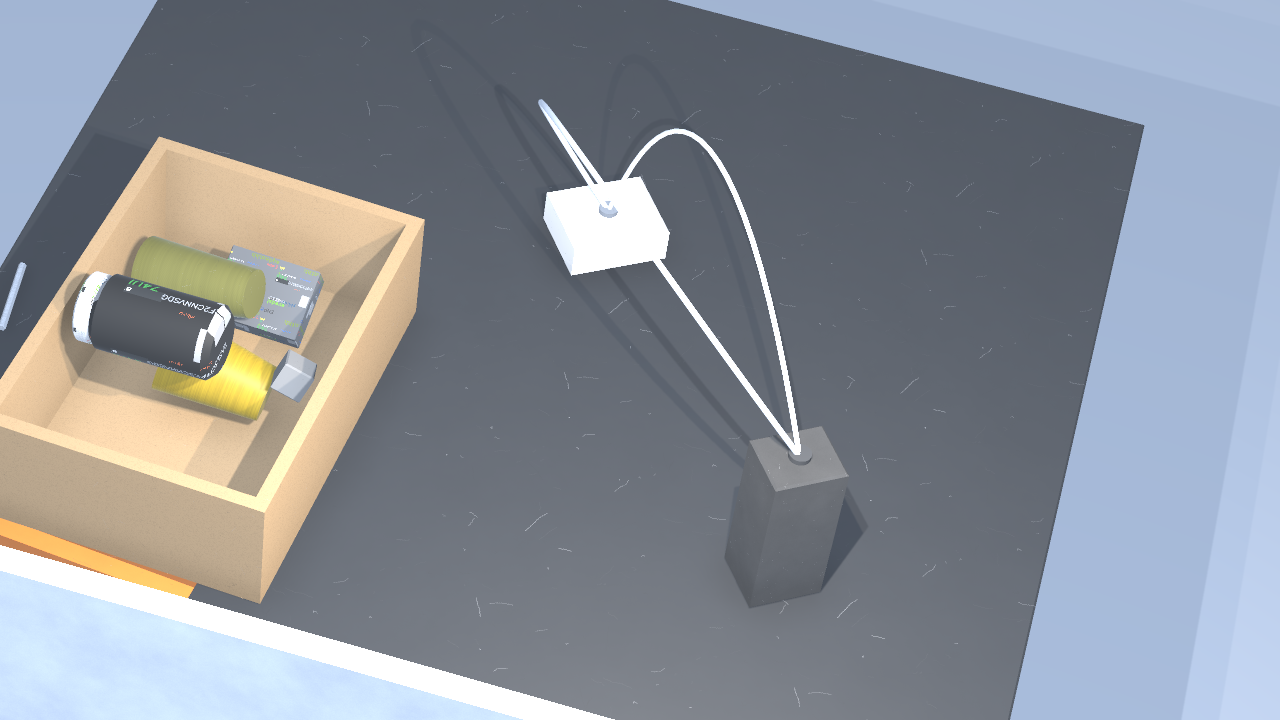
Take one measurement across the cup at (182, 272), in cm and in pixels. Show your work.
Physical span ≈ 12.1 cm
Opposite edges: (135, 257), (263, 298)
Span in pixels = sqrt((263 - 135)^2 + (298 - 257)^2) = 134 px
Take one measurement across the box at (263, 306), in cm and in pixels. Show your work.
Physical span ≈ 7.4 cm
Opposite edges: (255, 334), (279, 259)
Span in pixels = sqrt((279 - 255)^2 + (334 - 259)^2) = 79 px
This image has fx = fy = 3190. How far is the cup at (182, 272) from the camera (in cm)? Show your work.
Distance from the camera = focal length * physical span / span in pixels = 3190 * 12.1 / 134 = 288.1 cm
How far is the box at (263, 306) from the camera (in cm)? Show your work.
Distance from the camera = focal length * physical span / span in pixels = 3190 * 7.4 / 79 = 298.8 cm
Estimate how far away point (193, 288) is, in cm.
287.7
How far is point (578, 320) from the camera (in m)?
3.00
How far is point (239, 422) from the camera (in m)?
2.85
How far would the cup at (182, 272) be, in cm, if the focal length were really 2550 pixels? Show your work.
Distance from the camera = focal length * physical span / span in pixels = 2550 * 12.1 / 134 = 230.3 cm
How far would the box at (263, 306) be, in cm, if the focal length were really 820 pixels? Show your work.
Distance from the camera = focal length * physical span / span in pixels = 820 * 7.4 / 79 = 76.8 cm
